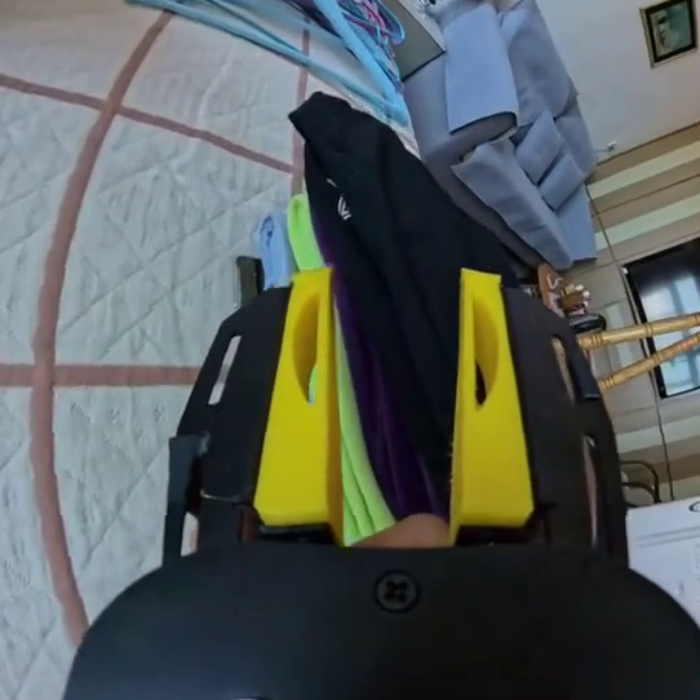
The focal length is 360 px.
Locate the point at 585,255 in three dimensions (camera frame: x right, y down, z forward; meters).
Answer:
(1.895, -0.756, 2.449)

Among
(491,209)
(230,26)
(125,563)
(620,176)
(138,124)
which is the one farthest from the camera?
(620,176)

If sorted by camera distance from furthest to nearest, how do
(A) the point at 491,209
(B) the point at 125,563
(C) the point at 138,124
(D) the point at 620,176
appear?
1. (D) the point at 620,176
2. (A) the point at 491,209
3. (C) the point at 138,124
4. (B) the point at 125,563

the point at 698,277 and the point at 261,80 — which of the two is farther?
the point at 698,277

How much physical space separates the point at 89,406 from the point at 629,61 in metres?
3.12

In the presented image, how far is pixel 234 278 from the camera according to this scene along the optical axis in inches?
10.59

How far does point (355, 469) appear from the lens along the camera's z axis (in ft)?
0.70

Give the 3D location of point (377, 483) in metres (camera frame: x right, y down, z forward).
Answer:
(0.015, 0.080, 0.208)

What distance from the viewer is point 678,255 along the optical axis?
6.875 feet

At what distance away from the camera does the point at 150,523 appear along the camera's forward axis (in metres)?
0.18

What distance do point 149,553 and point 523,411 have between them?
0.21 m

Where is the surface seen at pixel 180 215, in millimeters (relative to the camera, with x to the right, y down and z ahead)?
(-128, -96, 243)

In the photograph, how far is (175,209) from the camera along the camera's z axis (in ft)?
0.79

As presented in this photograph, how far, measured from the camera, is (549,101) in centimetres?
165.8

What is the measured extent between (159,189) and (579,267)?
321.8 centimetres

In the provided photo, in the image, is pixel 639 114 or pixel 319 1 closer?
pixel 319 1

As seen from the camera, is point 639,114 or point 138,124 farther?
point 639,114

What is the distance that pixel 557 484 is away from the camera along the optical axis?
60 millimetres

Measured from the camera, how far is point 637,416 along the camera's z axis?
236.3 centimetres

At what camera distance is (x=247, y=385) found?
8.5 cm

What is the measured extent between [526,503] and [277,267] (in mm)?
241

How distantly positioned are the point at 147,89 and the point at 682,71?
3404mm

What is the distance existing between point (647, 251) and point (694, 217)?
1.769 feet
